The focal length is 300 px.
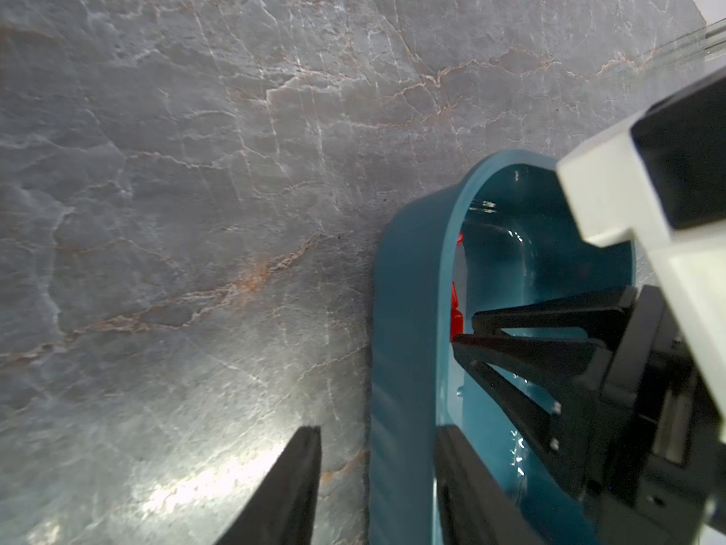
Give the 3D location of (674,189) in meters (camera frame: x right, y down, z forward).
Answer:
(0.074, -0.018, 0.070)

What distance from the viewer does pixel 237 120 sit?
126 mm

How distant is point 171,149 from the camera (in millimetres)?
115

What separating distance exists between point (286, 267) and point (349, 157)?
0.196 feet

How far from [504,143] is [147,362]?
234 millimetres

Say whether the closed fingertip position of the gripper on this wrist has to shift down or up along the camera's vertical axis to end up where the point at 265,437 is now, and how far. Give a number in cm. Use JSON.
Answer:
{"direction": "down", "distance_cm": 1.8}

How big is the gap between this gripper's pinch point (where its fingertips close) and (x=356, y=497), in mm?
90

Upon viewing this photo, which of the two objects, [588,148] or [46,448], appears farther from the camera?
[46,448]

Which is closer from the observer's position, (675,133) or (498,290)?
(675,133)

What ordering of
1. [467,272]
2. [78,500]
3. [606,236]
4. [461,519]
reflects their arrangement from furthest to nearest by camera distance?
[467,272] → [78,500] → [606,236] → [461,519]

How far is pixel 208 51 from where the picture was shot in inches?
4.72

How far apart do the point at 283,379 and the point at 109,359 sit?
0.063 m

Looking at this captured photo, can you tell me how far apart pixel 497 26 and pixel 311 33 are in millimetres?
143

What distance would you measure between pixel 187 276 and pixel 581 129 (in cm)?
32.6

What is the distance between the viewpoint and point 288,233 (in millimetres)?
139

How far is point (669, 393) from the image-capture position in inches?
3.67

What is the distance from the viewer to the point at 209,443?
0.126 metres

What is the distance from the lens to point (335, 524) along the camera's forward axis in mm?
156

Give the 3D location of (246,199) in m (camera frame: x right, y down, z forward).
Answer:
(-0.048, -0.028, 0.129)

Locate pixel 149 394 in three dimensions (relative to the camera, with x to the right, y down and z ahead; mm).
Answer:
(-78, 42, 115)

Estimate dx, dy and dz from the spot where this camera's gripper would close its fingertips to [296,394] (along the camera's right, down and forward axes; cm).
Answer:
(-3.4, 0.3, 4.7)

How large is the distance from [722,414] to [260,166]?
0.556 ft

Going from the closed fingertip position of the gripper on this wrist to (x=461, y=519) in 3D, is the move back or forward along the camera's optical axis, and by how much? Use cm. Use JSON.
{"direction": "back", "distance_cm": 3.3}

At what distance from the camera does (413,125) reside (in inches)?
6.73

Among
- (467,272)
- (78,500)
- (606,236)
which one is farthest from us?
(467,272)

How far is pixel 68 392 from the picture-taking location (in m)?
0.105
